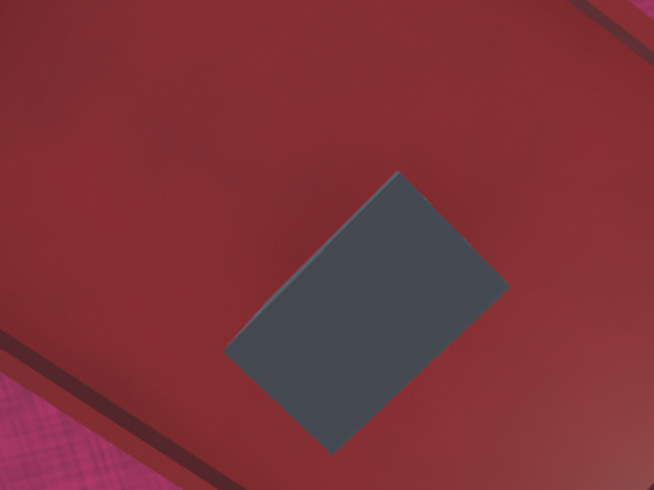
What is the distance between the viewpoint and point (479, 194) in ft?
0.69

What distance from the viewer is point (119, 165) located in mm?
220

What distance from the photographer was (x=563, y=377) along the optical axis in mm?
215

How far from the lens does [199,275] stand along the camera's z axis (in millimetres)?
221

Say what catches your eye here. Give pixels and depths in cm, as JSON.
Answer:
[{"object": "tray", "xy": [261, 101], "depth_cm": 21.4}, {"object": "block", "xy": [365, 315], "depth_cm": 16.2}]

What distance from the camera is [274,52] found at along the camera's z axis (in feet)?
0.70

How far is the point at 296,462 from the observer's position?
225 millimetres

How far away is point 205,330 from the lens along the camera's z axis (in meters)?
0.22
